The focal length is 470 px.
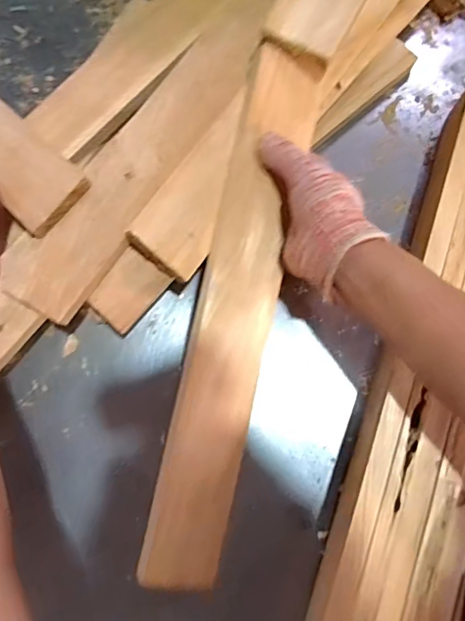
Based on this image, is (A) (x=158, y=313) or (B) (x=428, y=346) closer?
(B) (x=428, y=346)

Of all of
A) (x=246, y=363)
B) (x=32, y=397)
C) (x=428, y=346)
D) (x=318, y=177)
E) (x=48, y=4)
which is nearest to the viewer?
(x=428, y=346)

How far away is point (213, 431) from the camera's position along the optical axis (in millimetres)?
410

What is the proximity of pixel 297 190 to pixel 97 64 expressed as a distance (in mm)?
270

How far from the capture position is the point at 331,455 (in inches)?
18.02

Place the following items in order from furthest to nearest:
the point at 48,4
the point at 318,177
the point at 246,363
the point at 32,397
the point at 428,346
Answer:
the point at 48,4 > the point at 32,397 > the point at 246,363 > the point at 318,177 > the point at 428,346

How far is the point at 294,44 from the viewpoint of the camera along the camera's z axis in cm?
40.3

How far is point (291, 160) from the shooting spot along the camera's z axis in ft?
1.259

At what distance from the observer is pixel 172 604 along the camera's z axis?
499 mm

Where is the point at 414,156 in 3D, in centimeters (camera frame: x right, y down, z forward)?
(20.5, -17.4, 52.4)

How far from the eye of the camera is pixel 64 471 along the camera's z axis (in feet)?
1.511

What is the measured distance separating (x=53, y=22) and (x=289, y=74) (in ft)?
1.074

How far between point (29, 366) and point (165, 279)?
6.80 inches

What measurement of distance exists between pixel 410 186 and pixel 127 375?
1.205 ft

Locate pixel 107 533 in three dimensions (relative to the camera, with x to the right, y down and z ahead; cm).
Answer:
(-12.1, 21.6, 45.1)

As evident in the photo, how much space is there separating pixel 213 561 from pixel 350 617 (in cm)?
12.0

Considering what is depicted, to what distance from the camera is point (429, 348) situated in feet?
1.055

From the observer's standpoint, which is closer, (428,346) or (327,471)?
(428,346)

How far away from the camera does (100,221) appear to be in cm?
41.5

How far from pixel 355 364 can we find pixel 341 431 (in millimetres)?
68

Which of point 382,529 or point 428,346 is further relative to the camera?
point 382,529

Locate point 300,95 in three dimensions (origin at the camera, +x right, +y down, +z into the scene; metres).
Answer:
(0.063, -0.200, 0.434)

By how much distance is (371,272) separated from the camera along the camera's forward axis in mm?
347
